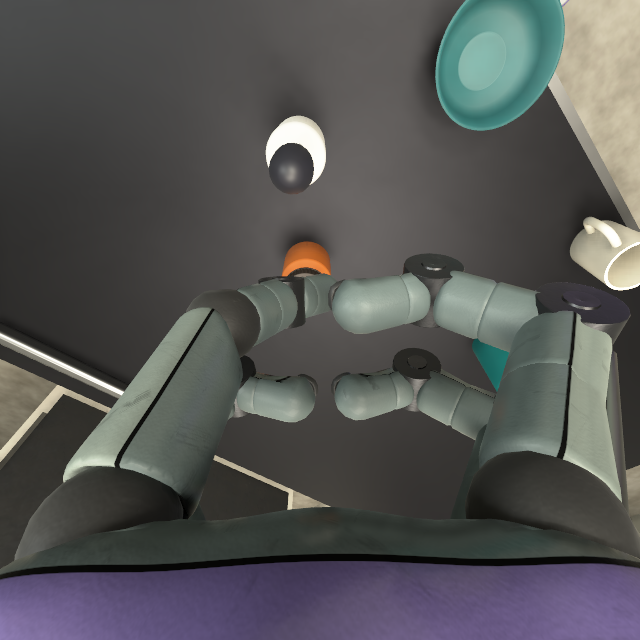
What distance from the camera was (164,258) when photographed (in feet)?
1.75

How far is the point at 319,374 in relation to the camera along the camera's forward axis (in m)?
0.69

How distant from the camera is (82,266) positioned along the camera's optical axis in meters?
0.54

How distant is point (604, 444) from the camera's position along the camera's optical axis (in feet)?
0.15

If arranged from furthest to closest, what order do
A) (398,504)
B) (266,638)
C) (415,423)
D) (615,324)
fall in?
(398,504) → (415,423) → (615,324) → (266,638)

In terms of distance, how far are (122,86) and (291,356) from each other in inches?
18.78

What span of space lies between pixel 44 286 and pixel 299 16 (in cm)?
56.4

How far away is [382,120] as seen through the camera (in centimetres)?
42.2

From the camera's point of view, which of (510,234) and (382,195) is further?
(510,234)

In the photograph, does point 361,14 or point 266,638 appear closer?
point 266,638

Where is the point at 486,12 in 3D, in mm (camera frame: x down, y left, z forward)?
(-330, -178, 352)

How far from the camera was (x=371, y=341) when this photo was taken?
63.6 cm

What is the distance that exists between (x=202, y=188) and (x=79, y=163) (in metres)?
0.17

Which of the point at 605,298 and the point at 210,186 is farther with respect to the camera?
the point at 210,186

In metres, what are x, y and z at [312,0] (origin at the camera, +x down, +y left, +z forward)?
(-0.347, 0.008, 0.357)

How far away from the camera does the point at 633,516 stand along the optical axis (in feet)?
9.49

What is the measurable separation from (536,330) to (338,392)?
0.06 m

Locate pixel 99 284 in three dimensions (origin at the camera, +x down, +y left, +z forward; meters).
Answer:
(-0.061, 0.376, 0.560)

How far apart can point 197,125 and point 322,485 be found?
35.83 inches

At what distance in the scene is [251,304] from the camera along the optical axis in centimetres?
8.5

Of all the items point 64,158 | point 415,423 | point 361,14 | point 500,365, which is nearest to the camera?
point 361,14

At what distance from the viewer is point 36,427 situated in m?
1.53

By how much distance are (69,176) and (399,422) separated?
0.77 meters
